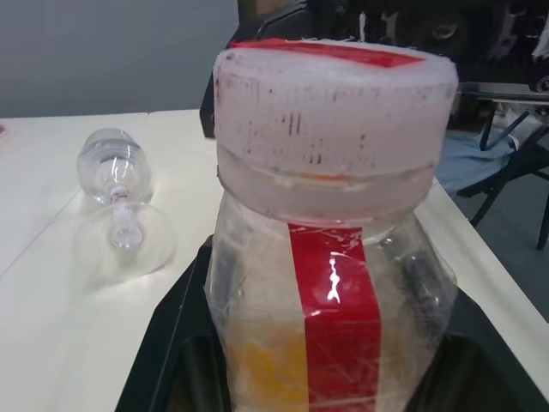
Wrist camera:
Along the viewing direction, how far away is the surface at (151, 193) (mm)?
372 mm
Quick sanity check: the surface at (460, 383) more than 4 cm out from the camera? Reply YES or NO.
YES
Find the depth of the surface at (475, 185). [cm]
97.4 cm
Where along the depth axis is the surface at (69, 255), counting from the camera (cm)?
29.8 cm
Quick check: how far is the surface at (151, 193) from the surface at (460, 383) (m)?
0.358 m
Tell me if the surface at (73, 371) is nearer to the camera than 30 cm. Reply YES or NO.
YES
